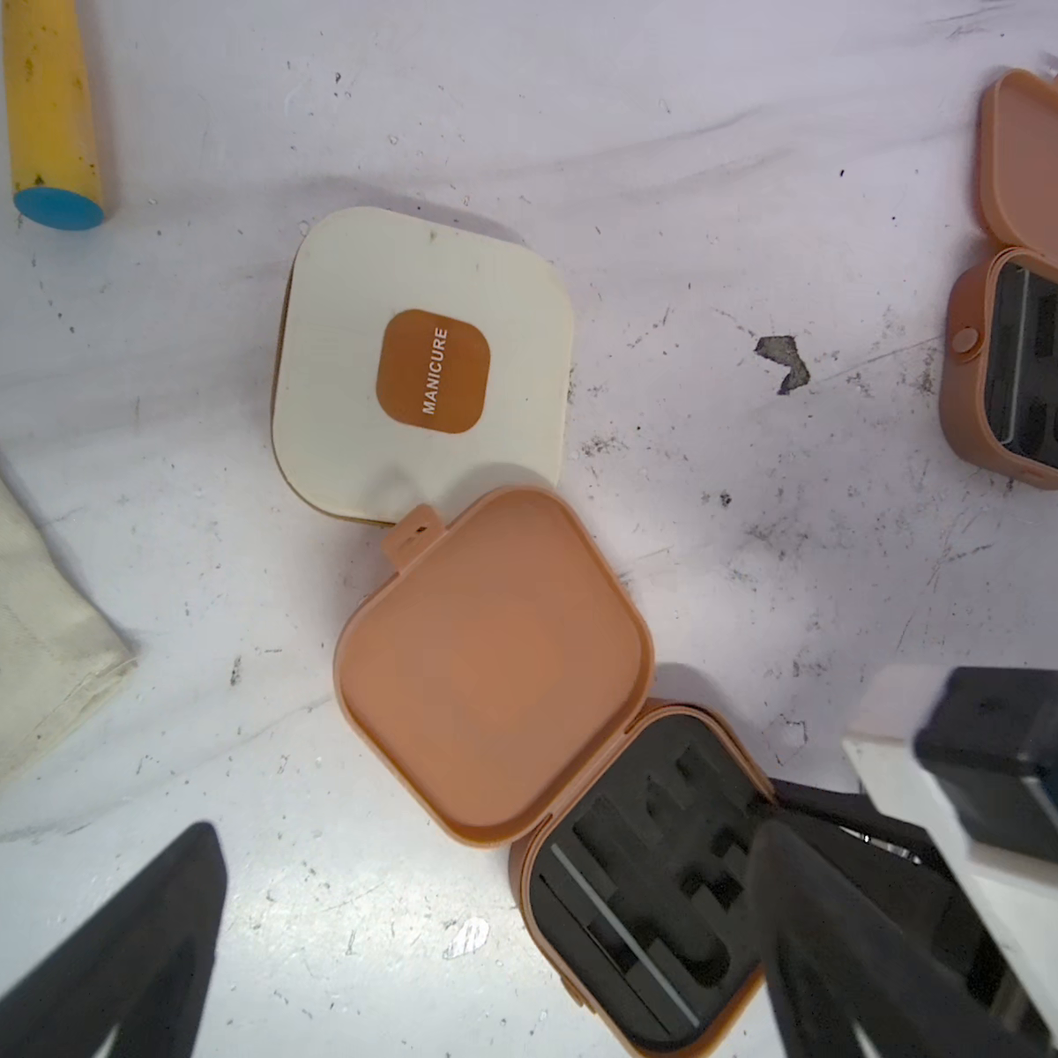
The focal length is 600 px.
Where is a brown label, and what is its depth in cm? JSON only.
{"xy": [434, 361], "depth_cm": 22.0}
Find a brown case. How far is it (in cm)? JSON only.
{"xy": [1051, 152], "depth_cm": 33.8}
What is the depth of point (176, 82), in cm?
22.8
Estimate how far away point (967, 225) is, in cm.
32.9
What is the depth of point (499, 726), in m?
0.230
